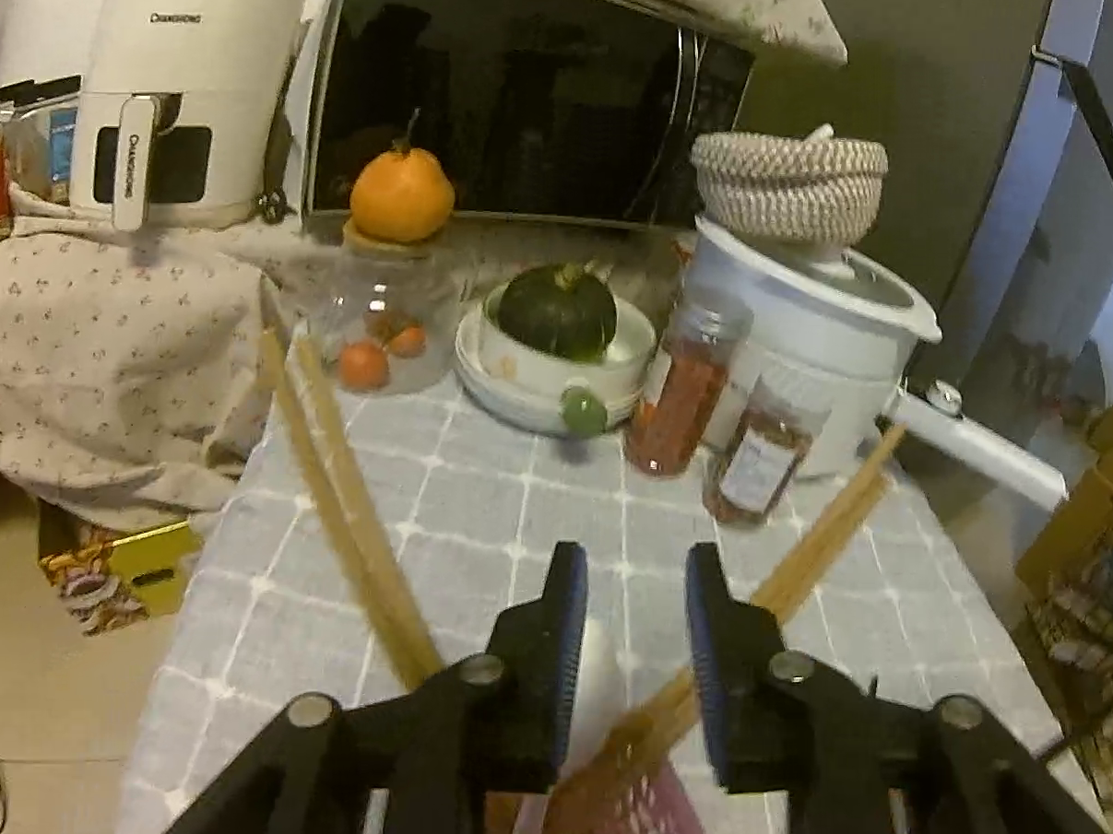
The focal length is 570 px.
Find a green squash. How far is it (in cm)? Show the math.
Location: (560, 311)
Edge pixels: (505, 289), (616, 326)
Size in pixels = sqrt((616 - 505)**2 + (326 - 289)**2) = 117 px
Real size ~ 9.6 cm
Distance from the camera = focal length * real size / size in pixels = 570 * 9.6 / 117 = 46.8 cm
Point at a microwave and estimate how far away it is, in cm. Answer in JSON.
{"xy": [560, 95], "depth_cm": 46.7}
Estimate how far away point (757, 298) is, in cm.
41.0
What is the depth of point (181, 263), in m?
0.38
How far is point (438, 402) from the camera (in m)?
0.45
